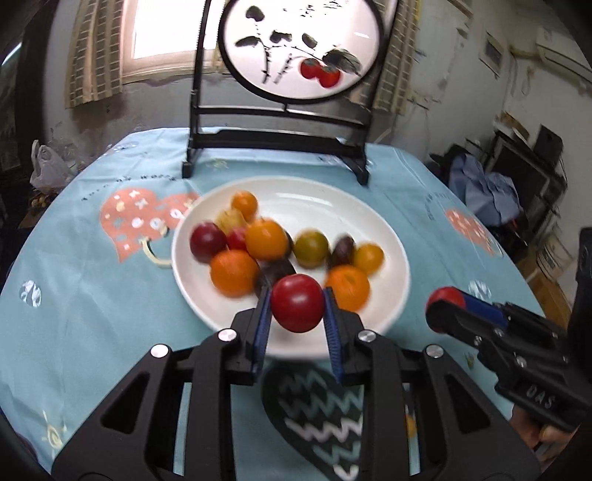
the orange at pixel x=234, y=272 physical width:
1.7 in
the plate at pixel x=392, y=259 → the orange at pixel x=234, y=272 length:
7.0 in
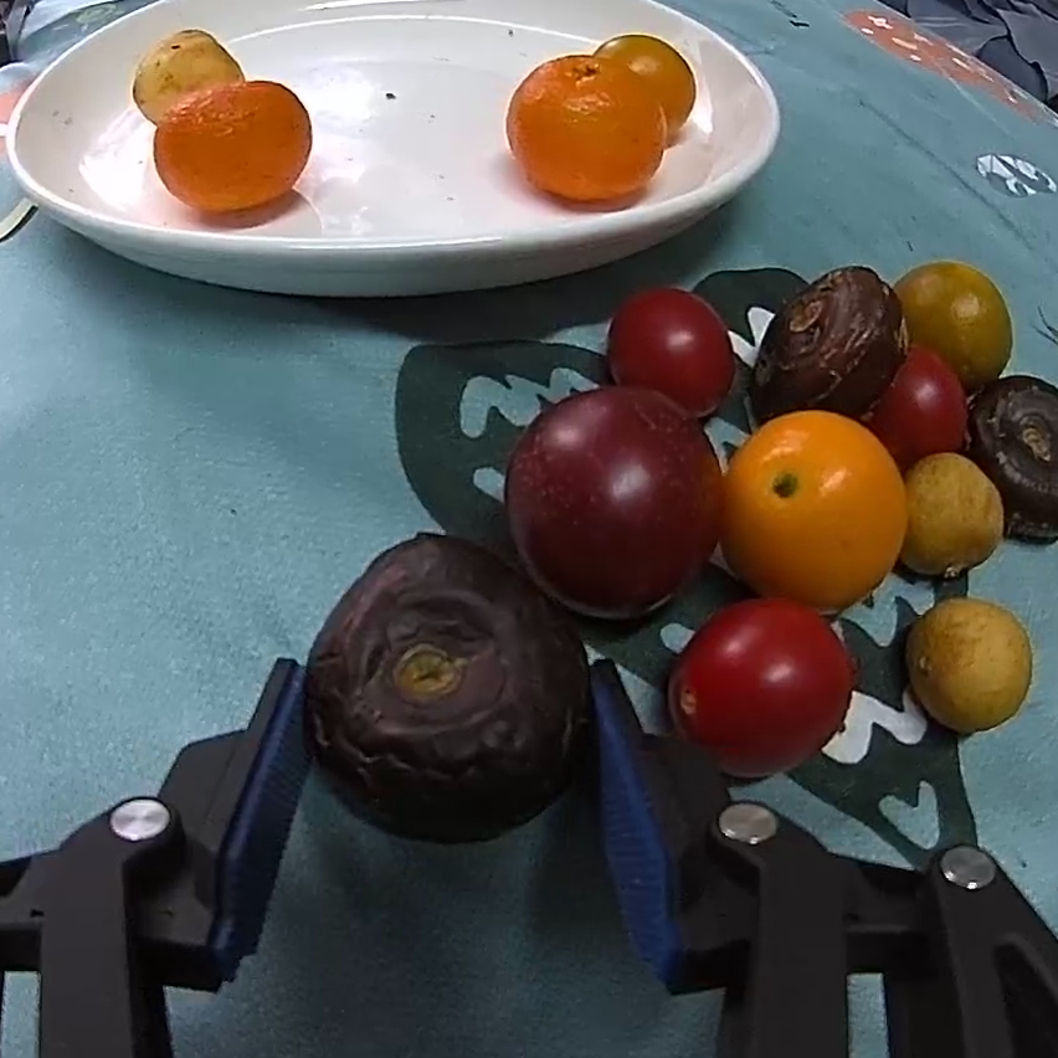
the dark wrinkled passion fruit at pixel x=448, y=702 physical width:
1.7 in
the dark wrinkled passion fruit at pixel x=448, y=702 → the white oval plate at pixel x=393, y=242 length:
3.6 in
